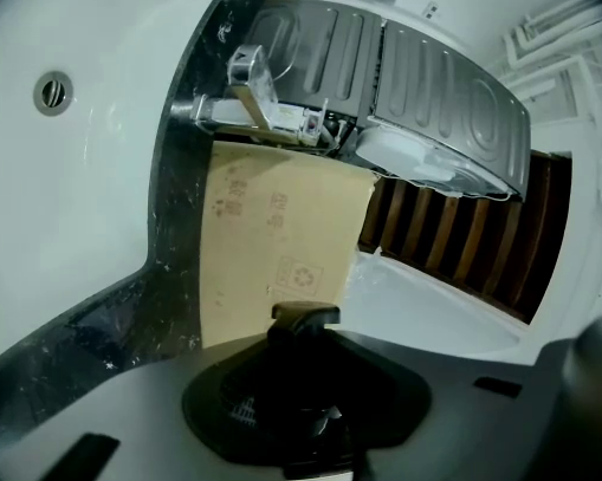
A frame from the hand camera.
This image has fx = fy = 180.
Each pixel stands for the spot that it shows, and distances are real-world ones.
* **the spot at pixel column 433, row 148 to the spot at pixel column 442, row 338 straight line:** 94.8 centimeters
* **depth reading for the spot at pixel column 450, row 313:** 101.9 centimeters
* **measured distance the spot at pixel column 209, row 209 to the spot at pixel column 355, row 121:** 48.8 centimeters
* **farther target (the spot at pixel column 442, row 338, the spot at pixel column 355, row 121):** the spot at pixel column 442, row 338
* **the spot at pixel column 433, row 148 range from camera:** 50.3 centimeters
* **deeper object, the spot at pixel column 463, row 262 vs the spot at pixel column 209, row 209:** the spot at pixel column 463, row 262
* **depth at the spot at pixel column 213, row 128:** 22.1 centimeters
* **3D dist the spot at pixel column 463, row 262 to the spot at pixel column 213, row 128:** 182.0 centimeters
